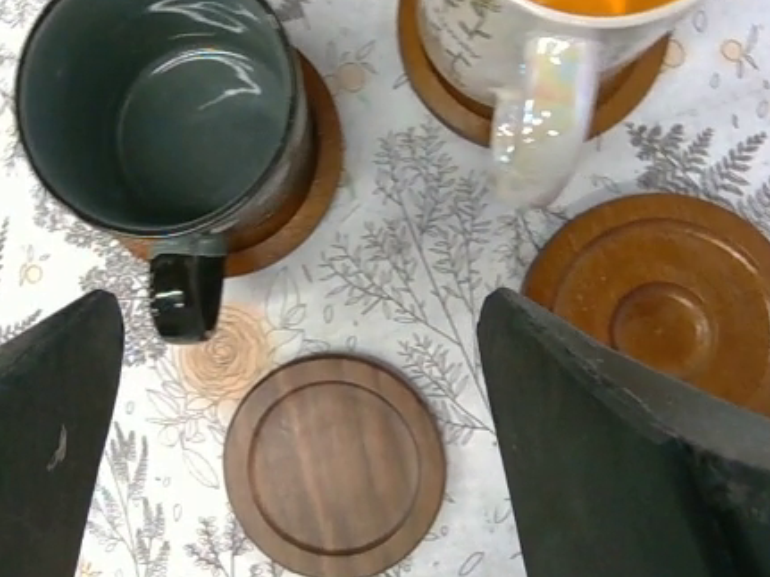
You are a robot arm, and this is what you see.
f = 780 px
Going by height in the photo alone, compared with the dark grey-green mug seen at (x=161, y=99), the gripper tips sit lower.
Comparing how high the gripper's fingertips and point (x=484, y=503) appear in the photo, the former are higher.
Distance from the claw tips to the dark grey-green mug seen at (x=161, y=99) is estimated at 193 millimetres.
